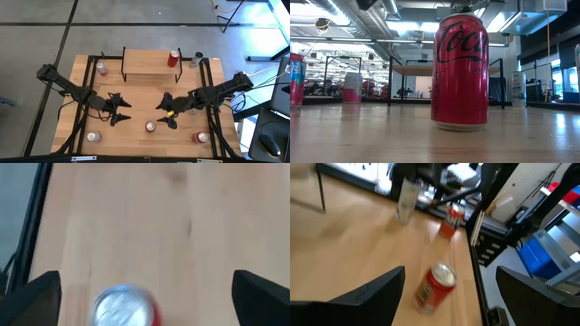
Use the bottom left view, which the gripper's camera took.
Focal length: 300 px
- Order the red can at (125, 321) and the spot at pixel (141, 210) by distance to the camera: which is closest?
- The red can at (125, 321).
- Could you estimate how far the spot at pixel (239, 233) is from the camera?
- About 408 millimetres.
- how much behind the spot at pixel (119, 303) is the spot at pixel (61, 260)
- About 168 millimetres.
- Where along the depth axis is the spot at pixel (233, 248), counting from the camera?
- About 401 millimetres.
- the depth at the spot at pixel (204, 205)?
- About 436 millimetres.
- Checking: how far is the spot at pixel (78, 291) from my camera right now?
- About 402 millimetres.
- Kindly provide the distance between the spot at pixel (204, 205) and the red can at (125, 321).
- About 244 millimetres.
